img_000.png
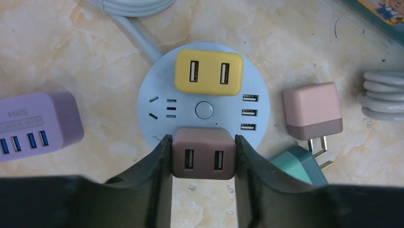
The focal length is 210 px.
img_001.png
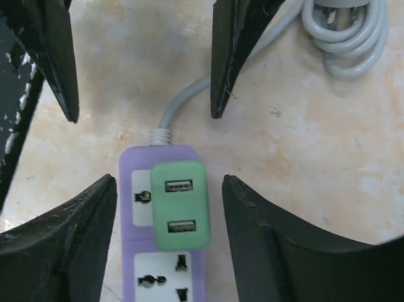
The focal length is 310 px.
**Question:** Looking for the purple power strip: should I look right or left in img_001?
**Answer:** left

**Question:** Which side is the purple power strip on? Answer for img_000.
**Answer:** left

